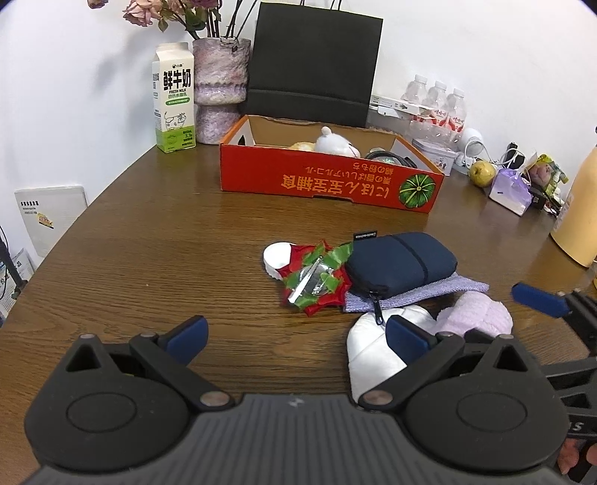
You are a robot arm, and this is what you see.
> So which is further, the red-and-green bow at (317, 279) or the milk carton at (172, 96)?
the milk carton
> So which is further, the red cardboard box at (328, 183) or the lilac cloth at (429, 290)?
the red cardboard box
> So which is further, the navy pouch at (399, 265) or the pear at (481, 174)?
the pear
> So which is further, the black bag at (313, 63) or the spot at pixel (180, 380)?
the black bag at (313, 63)
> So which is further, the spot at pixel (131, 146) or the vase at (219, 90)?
the spot at pixel (131, 146)
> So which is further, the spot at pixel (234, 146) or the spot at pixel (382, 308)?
the spot at pixel (234, 146)
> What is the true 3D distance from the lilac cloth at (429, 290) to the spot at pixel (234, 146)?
around 288 mm
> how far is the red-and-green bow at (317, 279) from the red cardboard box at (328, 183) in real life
around 197 mm
